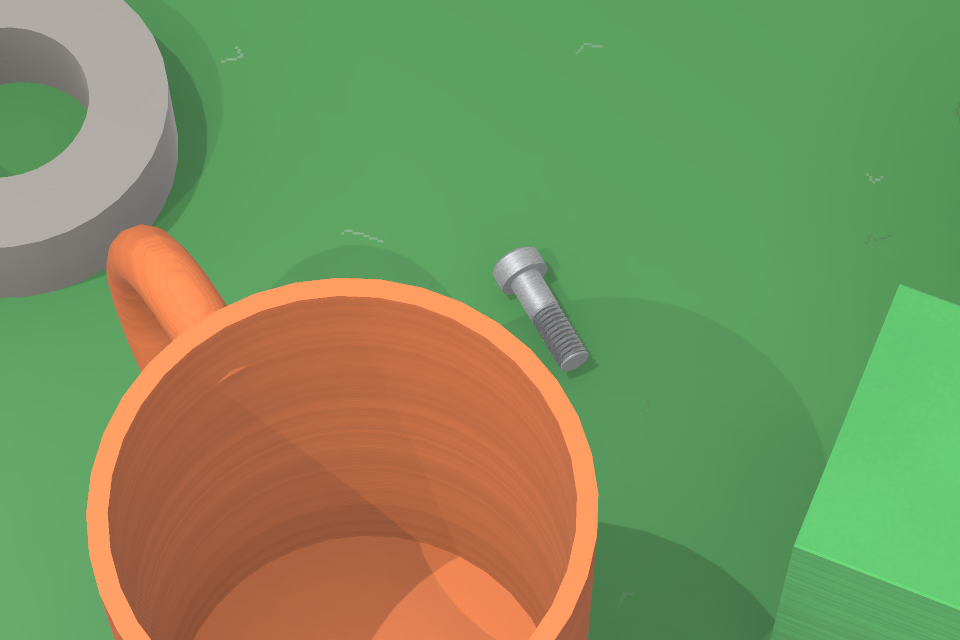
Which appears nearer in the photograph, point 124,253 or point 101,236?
point 124,253

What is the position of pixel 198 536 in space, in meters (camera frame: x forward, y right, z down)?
(0.460, -0.046, 0.035)

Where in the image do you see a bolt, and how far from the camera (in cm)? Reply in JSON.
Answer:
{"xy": [540, 304], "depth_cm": 51.0}

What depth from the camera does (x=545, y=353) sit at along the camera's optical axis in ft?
1.687

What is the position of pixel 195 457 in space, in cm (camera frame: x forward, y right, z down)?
(43.7, -4.4, 2.1)

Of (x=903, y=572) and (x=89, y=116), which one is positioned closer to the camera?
(x=903, y=572)

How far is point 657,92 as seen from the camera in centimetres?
53.9

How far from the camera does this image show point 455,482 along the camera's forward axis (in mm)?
464

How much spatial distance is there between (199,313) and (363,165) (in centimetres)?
11.2

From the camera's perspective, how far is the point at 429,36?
54.5 centimetres

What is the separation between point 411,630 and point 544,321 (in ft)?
0.205

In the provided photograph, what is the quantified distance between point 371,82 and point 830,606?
14.7 cm

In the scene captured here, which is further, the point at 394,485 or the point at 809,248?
the point at 809,248

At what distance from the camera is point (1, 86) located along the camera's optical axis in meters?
0.540

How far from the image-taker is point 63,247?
508mm

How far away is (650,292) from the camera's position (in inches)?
20.47

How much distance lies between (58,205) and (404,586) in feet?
0.304

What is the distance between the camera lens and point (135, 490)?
418mm
